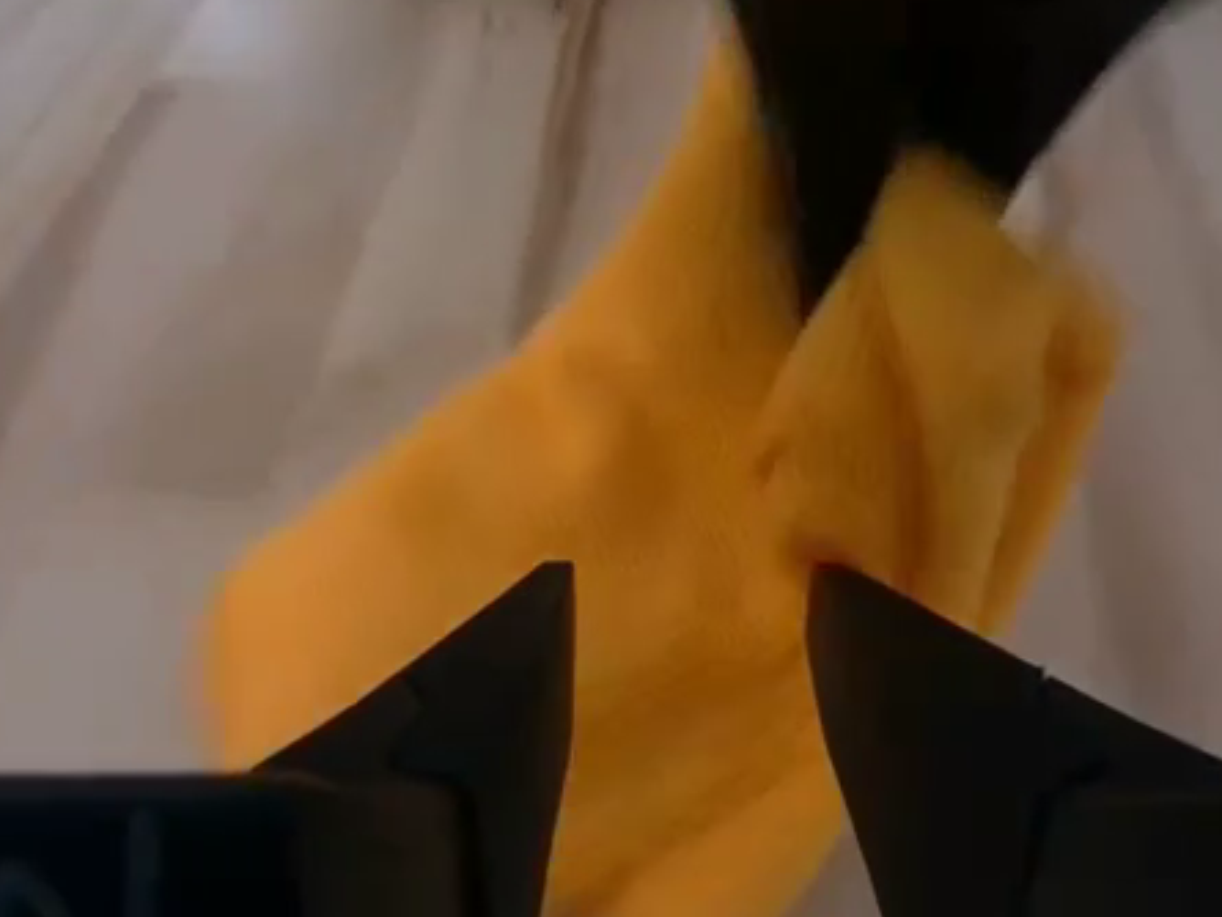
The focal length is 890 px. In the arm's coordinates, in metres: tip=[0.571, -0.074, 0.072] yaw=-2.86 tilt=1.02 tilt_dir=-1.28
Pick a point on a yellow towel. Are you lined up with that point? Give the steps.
Yellow towel: pixel (836, 435)
Going straight down, the gripper lands at: (693, 741)
Error right in the image ≈ 0.016 m
Error up in the image ≈ 0.019 m
Image right, in the arm's axes = (cos(yaw), sin(yaw)) = (cos(-2.86), sin(-2.86)) = (-0.961, -0.278)
Image up, in the arm's axes = (-sin(yaw), cos(yaw)) = (0.278, -0.961)
Move = error right × image right + error up × image up = 0.016 × (-0.961, -0.278) + 0.019 × (0.278, -0.961) = (-0.010, -0.023) m
Target = tip + move = (0.571, -0.074) + (-0.010, -0.023) = (0.561, -0.097) m
Distance to move = √((-0.010)² + (-0.023)²) = 0.025 m
Lined up (within 0.02 m)? 0.025 ≥ 0.02, so no
